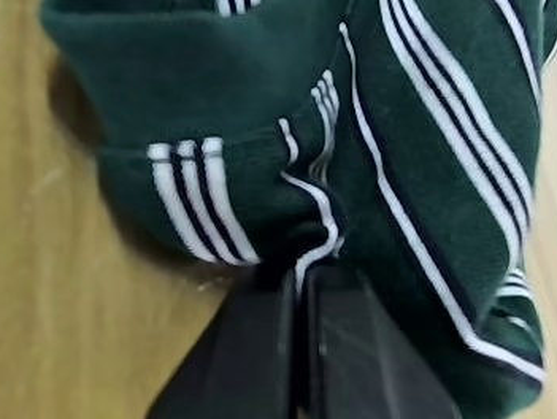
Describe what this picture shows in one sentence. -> A dark gripper is at a crumpled piece of dark green fabric with white and black stripes, which lies on a light brown wood-look surface.
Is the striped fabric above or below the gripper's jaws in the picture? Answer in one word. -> Above
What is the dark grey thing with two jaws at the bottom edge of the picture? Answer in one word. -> Gripper
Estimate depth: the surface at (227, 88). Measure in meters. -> 0.095
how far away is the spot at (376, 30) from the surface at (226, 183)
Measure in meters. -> 0.055
